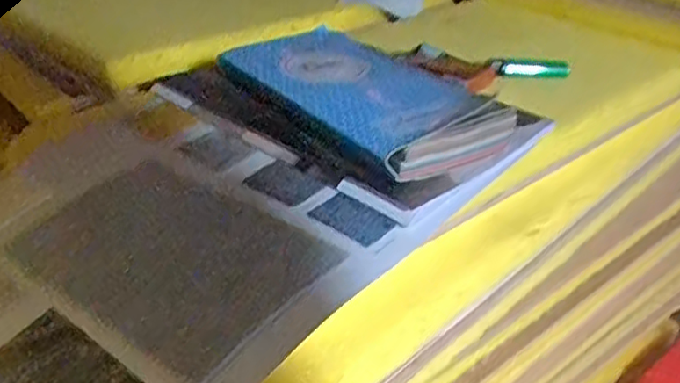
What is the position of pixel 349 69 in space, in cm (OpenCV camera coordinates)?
(0.8, -10.1, 54.0)

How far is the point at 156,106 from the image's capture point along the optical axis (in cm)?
56.1

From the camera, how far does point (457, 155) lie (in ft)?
1.49

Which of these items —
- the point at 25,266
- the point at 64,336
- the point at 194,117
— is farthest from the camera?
the point at 194,117

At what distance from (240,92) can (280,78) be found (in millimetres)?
36

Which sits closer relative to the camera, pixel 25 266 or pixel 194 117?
pixel 25 266

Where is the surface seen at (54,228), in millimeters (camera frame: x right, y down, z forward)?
(-190, 25, 436)

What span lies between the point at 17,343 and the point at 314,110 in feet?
0.82

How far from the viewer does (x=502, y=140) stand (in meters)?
0.47

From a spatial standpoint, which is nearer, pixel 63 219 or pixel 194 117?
pixel 63 219

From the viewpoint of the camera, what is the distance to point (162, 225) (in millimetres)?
438

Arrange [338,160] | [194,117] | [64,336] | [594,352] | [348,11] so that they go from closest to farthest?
[64,336] < [338,160] < [194,117] < [348,11] < [594,352]

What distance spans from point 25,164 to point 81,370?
0.735 feet

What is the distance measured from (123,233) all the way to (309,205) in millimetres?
125

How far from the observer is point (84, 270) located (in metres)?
0.41

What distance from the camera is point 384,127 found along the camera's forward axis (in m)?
0.46

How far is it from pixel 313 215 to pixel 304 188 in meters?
0.03

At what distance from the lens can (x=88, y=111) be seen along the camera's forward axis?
569 millimetres

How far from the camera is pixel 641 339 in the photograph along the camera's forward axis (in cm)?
127.3

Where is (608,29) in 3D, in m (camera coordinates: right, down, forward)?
(0.291, -0.176, 0.708)

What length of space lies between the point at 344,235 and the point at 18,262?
0.21 m

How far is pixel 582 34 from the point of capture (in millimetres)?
778
